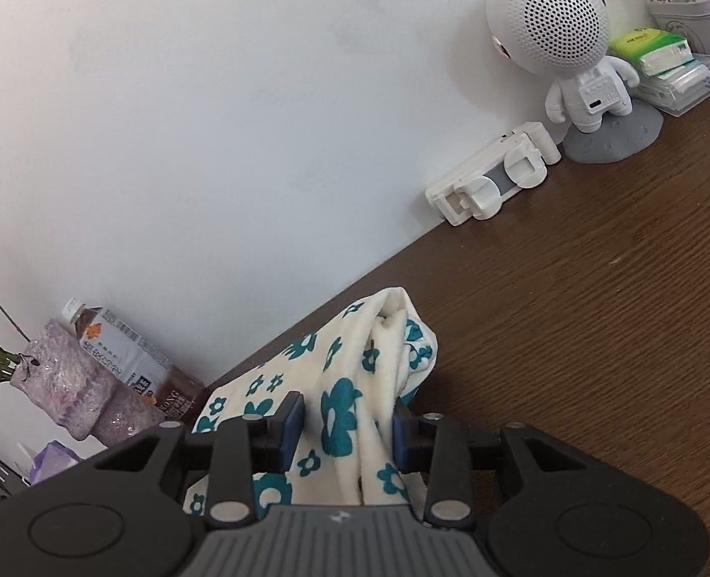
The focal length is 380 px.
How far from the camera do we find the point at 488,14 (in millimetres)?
188

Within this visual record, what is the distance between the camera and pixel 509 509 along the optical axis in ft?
0.172

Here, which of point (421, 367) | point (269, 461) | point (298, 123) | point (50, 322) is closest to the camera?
point (269, 461)

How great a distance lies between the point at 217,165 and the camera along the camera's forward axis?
0.299 metres

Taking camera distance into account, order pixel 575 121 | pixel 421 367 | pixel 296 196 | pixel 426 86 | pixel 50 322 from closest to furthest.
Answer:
1. pixel 421 367
2. pixel 575 121
3. pixel 426 86
4. pixel 296 196
5. pixel 50 322

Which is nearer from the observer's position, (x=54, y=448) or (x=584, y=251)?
(x=584, y=251)

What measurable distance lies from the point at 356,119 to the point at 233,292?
0.211 m

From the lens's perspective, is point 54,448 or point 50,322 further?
point 50,322

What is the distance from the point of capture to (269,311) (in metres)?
0.385

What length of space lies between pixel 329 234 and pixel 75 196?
0.287 m

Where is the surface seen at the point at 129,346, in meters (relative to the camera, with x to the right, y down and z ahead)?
(-0.267, 0.067, 0.388)

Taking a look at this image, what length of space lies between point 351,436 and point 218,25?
29.7cm

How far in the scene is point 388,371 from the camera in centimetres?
12.6

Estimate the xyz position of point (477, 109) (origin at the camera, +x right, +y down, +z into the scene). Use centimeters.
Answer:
(9.3, -13.7, 25.3)

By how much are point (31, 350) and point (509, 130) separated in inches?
23.94

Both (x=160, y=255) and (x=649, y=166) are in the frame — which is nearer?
(x=649, y=166)

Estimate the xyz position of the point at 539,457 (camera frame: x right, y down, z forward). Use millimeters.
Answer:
(43, 39, 74)

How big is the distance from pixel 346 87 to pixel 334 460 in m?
0.252

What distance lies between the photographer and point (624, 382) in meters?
0.111

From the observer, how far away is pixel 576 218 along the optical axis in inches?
7.36

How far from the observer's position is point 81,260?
0.370 metres

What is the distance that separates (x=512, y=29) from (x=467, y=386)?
206mm

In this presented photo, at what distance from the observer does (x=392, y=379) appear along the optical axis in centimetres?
12.4
